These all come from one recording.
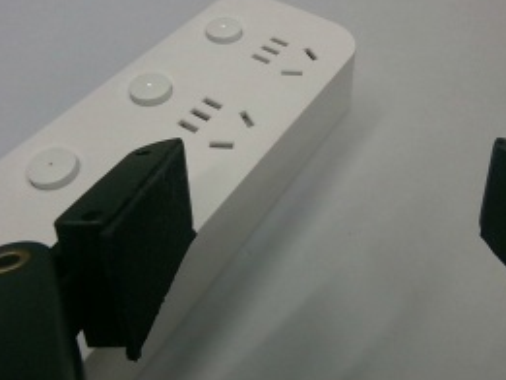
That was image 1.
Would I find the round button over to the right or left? left
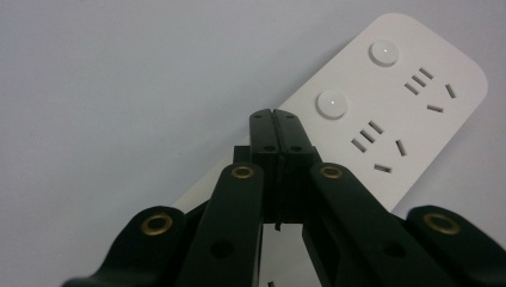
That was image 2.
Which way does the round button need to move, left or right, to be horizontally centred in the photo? left
